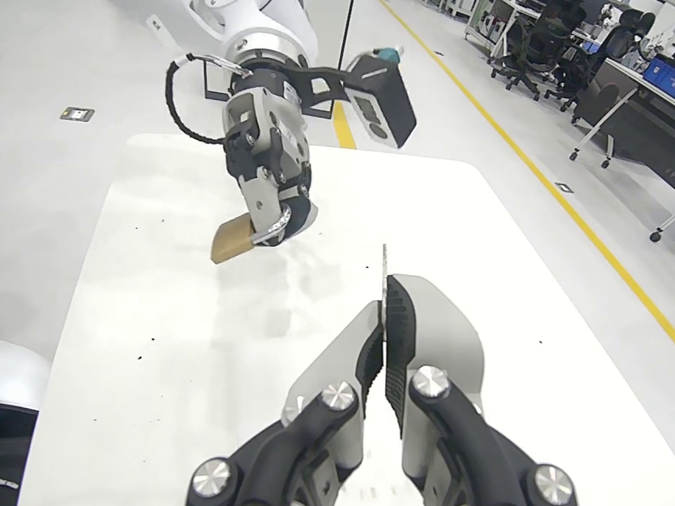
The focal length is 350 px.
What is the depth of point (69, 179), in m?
1.39
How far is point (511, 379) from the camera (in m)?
0.39
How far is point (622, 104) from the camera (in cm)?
277.1
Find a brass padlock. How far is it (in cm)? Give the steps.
Position in the image: (230, 240)
Endpoints: (210, 248), (253, 229)
Apparent size = √((253 − 210)² + (248 − 229)²) = 47 px
Physical size ≈ 3.7 cm
Depth = focal length × physical size ÷ apparent size = 350 × 3.7 ÷ 47 = 27.6 cm
